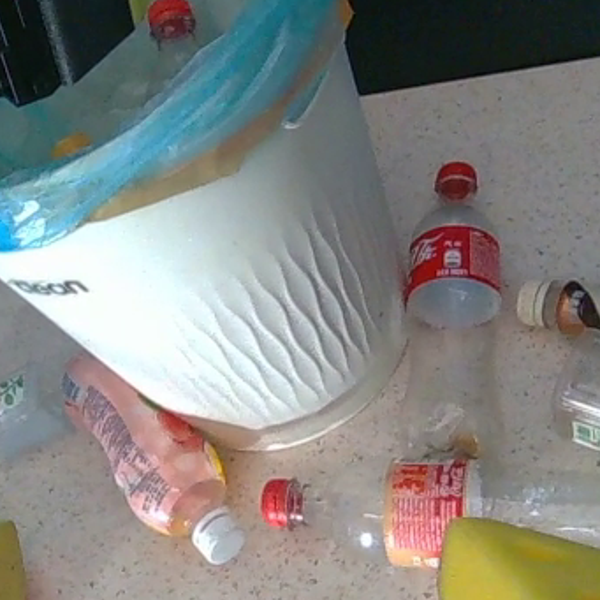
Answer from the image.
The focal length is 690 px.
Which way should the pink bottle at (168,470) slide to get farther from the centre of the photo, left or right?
Left

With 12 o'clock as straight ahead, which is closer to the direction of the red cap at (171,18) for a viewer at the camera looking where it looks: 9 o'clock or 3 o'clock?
9 o'clock

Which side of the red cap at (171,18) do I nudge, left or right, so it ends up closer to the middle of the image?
Left

